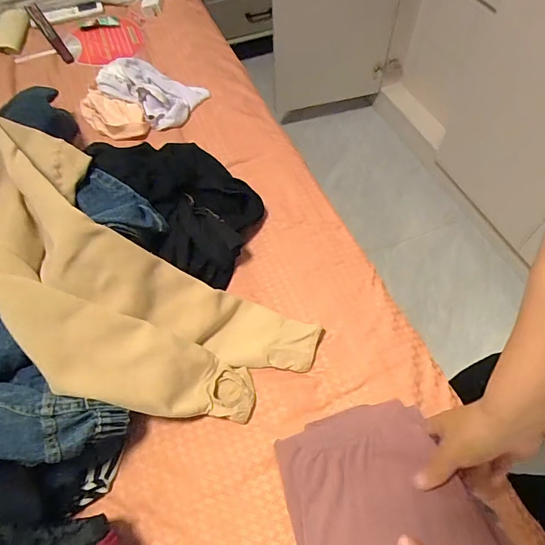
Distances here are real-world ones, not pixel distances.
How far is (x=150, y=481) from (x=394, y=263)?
0.95 m

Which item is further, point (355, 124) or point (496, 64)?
point (355, 124)

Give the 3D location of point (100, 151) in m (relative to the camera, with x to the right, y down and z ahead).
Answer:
(-0.289, -0.203, 0.682)

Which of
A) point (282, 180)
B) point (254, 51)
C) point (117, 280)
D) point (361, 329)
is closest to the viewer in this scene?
point (117, 280)

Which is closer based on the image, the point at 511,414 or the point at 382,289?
the point at 511,414

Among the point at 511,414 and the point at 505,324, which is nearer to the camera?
the point at 511,414

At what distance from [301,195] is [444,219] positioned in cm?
78.8

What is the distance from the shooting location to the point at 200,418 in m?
0.55

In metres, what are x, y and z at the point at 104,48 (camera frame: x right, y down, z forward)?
(-0.468, -0.626, 1.133)

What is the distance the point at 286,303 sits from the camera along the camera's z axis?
637 mm

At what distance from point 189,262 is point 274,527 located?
37.6 centimetres

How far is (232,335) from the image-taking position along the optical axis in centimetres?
60.5

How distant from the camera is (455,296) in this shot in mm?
1182

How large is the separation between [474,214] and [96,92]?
1.18m

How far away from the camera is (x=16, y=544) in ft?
1.45

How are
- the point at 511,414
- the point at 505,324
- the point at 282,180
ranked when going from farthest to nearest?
the point at 505,324, the point at 282,180, the point at 511,414

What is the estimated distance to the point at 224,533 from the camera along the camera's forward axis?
0.48 meters

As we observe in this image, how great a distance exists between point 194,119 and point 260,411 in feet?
2.10

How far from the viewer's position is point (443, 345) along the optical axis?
1178 mm

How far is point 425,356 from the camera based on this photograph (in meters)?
0.59

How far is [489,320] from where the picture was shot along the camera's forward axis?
1.17 meters

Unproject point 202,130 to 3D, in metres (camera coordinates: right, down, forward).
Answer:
(-0.150, -0.302, 0.866)

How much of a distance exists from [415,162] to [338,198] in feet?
1.09
